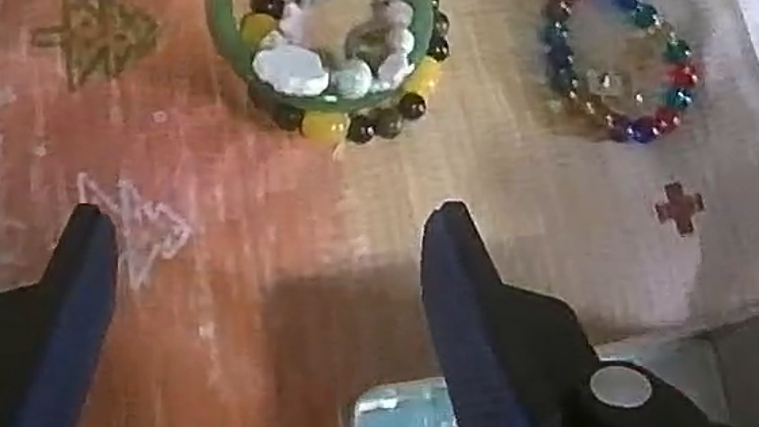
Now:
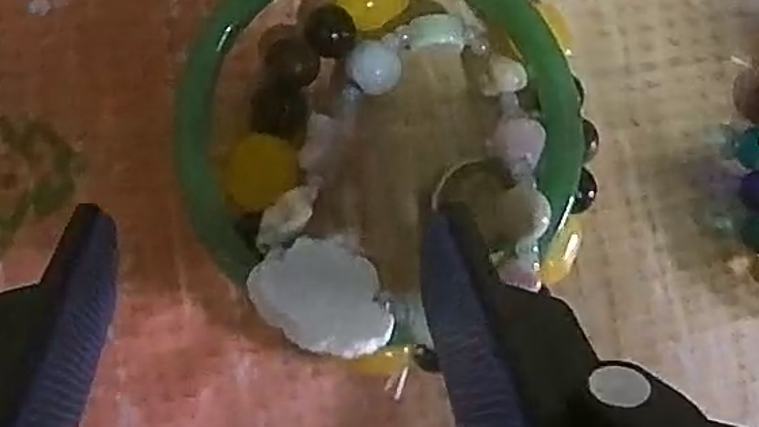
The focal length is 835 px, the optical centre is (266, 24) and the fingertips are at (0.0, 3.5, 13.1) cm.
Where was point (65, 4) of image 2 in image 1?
out of view
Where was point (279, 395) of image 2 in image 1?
[272, 155]
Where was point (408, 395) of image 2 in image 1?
[346, 159]
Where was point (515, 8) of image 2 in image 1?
out of view
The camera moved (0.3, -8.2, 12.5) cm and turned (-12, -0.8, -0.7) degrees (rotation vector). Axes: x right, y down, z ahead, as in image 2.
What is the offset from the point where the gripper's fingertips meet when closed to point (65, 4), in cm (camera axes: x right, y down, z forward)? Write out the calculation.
Match in image 1: out of view, so can't triangulate
Depth: about 15.4 cm
Right of the camera = (x - centre x) * depth / focal length = (65 - 266) * 15.4 / 835 = -3.7 cm
Down from the camera = (y - centre y) * depth / focal length = (4 - 24) * 15.4 / 835 = -0.4 cm
From the fingertips = (right, down, depth) - fingertips = (-3.7, -0.4, 15.4) - (0.0, 3.5, 13.1) = (-3.7, -3.9, 2.3) cm
Between the fingers? no
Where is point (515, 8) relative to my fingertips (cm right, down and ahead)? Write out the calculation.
Match in image 1: out of view, so can't triangulate
Depth: about 15.0 cm
Right of the camera = (x - centre x) * depth / focal length = (515 - 266) * 15.0 / 835 = 4.5 cm
Down from the camera = (y - centre y) * depth / focal length = (8 - 24) * 15.0 / 835 = -0.3 cm
From the fingertips = (right, down, depth) - fingertips = (4.5, -0.3, 15.0) - (0.0, 3.5, 13.1) = (4.5, -3.8, 1.9) cm
Between the fingers? no
